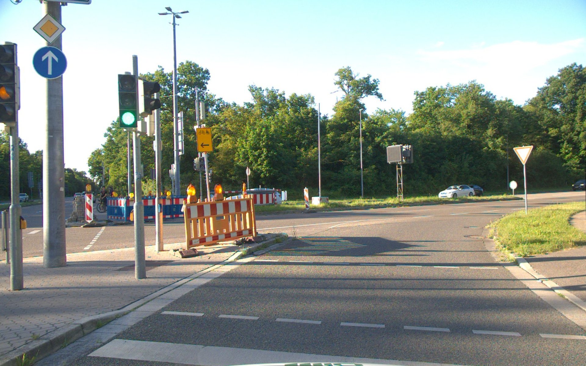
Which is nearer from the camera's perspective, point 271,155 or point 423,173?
point 271,155

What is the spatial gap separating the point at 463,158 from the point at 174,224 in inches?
2351

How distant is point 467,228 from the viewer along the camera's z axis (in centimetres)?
1642

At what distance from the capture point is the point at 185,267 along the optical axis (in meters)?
8.93

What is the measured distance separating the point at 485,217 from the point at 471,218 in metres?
1.04

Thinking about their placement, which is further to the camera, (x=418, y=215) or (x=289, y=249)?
(x=418, y=215)

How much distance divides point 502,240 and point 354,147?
2007 inches

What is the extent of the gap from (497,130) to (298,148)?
33.8 metres

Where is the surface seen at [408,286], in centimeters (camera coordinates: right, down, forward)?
(169, 155, 751)

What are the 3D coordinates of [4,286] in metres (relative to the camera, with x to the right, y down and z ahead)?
(-4.54, 1.57, 7.62)

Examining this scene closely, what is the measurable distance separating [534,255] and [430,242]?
3169 mm

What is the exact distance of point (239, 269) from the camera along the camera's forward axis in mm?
8803

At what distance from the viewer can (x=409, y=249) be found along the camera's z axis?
11473 mm

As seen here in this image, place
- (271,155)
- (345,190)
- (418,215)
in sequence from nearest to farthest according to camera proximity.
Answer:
1. (418,215)
2. (271,155)
3. (345,190)

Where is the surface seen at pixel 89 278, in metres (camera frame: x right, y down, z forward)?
(-3.44, 1.54, 8.12)

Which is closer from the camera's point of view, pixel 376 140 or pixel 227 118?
pixel 227 118

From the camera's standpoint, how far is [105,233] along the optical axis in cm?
1672

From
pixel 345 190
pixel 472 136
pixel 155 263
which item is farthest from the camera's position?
pixel 472 136

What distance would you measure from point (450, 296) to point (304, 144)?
61.0 meters

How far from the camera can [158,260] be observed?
10.0 meters

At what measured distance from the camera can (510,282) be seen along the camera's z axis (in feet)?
25.3

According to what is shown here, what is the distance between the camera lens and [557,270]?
8.54m

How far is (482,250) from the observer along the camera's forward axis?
11.4 m
